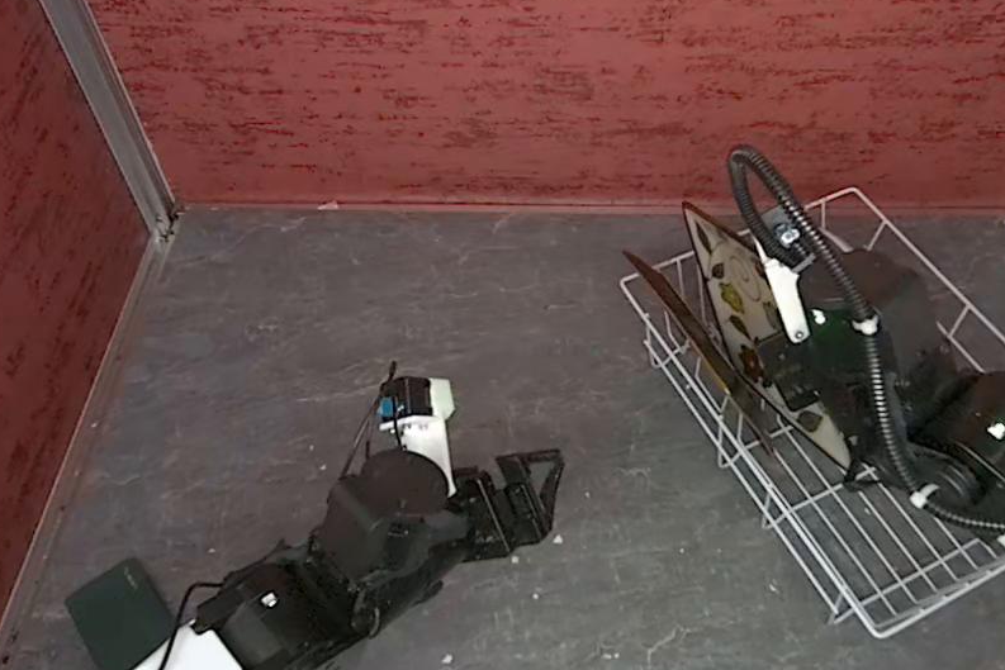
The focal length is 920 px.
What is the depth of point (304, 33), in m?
1.067
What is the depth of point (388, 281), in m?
1.172
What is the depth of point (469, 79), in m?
1.113
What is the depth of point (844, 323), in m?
0.521
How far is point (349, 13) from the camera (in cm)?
104.6
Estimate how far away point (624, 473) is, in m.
0.996
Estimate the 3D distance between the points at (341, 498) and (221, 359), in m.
0.590
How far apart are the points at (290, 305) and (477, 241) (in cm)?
25.3
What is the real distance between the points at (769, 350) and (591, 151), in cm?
61.9
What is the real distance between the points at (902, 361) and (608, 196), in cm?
79.7
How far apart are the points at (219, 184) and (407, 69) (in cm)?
35.1
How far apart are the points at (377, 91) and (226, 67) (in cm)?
18.1
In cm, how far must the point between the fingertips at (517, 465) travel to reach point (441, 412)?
10.8
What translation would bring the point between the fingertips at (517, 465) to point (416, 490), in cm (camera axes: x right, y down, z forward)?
-5.5, -2.0, -19.7
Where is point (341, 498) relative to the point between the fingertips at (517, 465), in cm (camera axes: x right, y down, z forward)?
-9.7, -1.9, -21.5
